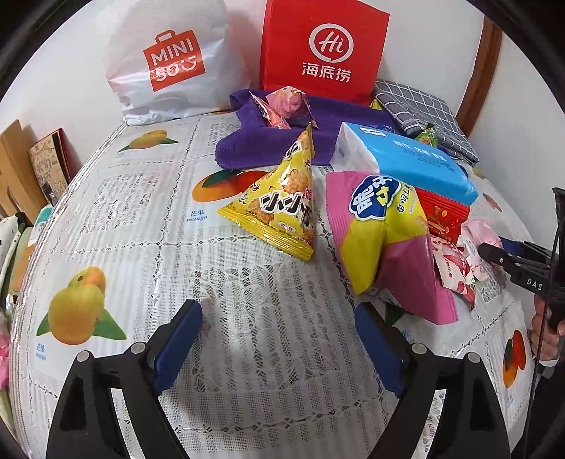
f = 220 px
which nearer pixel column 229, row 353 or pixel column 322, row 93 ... Pixel column 229, row 353.
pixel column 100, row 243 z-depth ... 5.2 in.
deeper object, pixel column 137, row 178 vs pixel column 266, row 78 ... Pixel column 266, row 78.
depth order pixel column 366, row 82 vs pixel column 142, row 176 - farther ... Pixel column 366, row 82.
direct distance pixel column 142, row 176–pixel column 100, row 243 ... 3.5 in.
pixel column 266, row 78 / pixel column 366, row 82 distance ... 7.9 in.
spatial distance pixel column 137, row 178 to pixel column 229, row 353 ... 7.6 in.
